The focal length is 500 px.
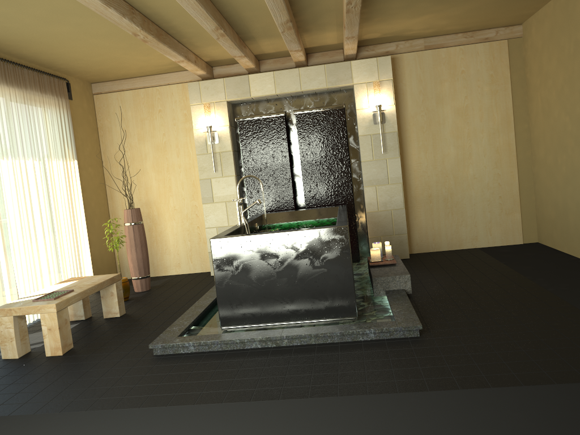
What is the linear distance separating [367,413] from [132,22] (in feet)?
11.1

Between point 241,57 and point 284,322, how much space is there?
3.09 m

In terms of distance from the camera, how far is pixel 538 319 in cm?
345

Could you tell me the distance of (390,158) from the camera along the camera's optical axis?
6.01 m

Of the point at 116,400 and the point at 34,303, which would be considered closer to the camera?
the point at 116,400

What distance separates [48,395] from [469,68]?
18.3ft

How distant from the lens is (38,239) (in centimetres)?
512

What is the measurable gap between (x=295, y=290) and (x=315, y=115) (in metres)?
2.87

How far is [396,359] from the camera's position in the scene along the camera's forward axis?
303 cm

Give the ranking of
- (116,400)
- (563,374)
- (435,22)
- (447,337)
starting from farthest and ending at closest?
(435,22) > (447,337) > (116,400) > (563,374)

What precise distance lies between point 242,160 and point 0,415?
13.0 feet

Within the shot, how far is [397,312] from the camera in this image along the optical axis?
3703mm

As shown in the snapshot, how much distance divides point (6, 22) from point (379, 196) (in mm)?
4155

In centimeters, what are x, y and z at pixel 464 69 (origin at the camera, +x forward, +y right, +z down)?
(615, 214, -171)

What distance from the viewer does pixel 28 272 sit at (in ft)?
16.2

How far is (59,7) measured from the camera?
3.90 meters

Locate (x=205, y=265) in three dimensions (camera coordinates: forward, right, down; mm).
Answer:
(6706, -1123, 749)

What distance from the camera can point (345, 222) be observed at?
3.94 m

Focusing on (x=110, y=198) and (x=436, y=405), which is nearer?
(x=436, y=405)

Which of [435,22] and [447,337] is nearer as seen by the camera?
[447,337]

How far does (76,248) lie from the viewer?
230 inches

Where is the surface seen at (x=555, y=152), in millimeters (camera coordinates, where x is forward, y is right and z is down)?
(5456, 2883, -628)

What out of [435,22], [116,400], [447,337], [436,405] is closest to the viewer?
[436,405]
